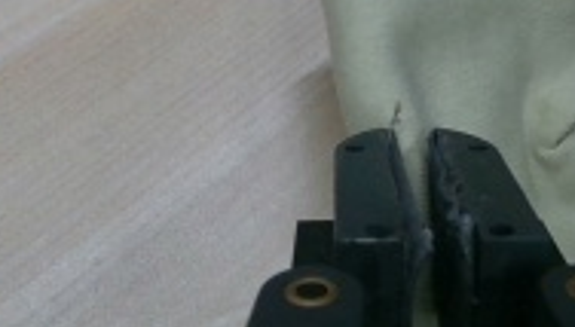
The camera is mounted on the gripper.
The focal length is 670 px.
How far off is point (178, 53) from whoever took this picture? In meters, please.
About 0.154 metres from the camera.
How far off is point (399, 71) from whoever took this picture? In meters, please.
About 0.111 metres from the camera.
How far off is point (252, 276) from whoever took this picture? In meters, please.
About 0.134 metres from the camera.
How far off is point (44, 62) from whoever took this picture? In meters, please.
About 0.152 metres from the camera.
